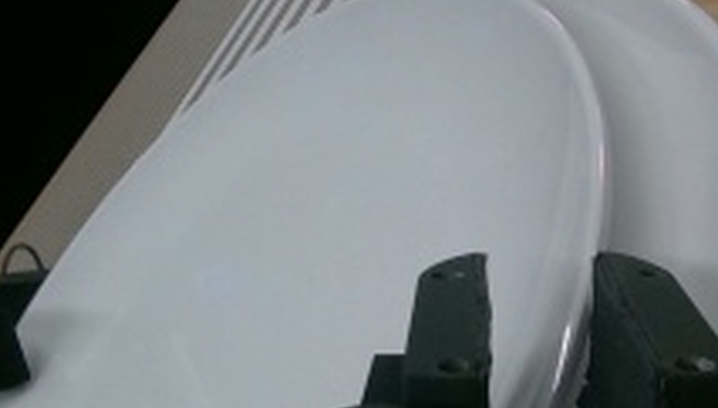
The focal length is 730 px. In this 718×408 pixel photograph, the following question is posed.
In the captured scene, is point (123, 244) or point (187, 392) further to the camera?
point (123, 244)

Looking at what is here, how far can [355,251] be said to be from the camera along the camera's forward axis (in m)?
0.190

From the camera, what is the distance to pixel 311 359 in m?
0.184

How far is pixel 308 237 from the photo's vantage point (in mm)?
204

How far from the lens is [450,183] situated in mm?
175

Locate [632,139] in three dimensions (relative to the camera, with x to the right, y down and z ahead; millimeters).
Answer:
(48, -12, 126)

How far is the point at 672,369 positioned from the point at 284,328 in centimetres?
13.9

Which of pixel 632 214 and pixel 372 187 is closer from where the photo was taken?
pixel 632 214

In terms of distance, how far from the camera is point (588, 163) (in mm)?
114

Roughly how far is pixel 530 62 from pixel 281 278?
0.295 feet

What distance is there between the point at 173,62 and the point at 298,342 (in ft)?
1.291

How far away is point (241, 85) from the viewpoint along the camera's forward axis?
23.8 centimetres

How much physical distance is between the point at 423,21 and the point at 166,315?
11.3 centimetres

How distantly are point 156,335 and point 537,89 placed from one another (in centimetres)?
13.4

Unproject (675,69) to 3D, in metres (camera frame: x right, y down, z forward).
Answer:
(0.058, -0.025, 0.129)

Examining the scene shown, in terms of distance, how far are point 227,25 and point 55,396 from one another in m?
0.309

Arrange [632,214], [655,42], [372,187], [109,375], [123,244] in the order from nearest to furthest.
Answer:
[632,214] < [655,42] < [372,187] < [109,375] < [123,244]

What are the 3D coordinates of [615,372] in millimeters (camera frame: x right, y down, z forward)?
(30, 20, 81)

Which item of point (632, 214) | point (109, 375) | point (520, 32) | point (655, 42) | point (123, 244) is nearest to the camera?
point (632, 214)

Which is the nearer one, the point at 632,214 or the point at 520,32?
the point at 632,214

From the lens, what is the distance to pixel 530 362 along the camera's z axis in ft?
0.314

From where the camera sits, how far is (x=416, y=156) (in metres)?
0.187

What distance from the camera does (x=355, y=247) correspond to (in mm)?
191
